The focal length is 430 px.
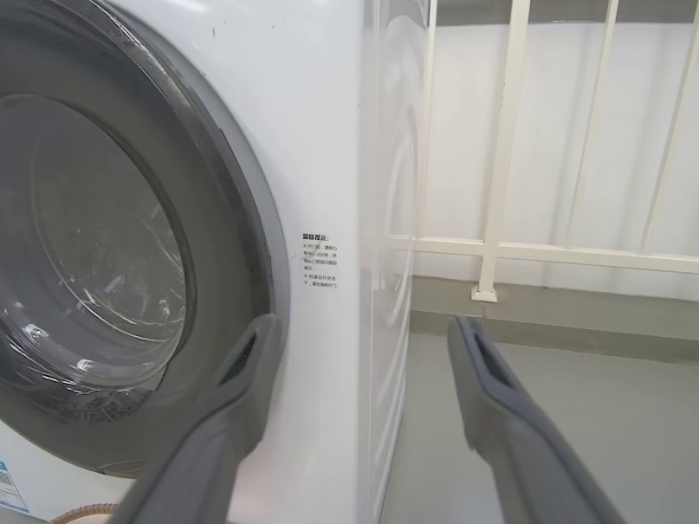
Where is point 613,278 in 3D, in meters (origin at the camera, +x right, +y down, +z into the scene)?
(0.810, 0.052, 1.293)

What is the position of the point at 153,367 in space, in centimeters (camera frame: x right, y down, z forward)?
(-22.0, 11.9, 46.5)

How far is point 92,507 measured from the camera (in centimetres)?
50.7

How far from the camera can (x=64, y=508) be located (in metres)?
0.585

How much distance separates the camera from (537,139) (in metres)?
1.208

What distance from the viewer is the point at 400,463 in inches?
29.95

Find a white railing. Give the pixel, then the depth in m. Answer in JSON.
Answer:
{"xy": [508, 119], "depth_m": 1.110}

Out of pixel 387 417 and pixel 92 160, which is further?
pixel 387 417

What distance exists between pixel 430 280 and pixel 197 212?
112.4cm

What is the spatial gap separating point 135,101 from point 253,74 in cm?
9.3

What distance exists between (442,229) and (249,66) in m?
1.074

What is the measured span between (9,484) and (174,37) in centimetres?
69.2

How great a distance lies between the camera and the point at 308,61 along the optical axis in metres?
0.312

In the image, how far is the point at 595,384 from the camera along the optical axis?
996mm

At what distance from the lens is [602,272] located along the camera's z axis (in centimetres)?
129.8

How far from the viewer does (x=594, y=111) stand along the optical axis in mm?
1122

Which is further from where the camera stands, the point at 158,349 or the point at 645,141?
the point at 645,141

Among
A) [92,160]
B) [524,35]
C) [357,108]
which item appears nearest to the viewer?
[357,108]
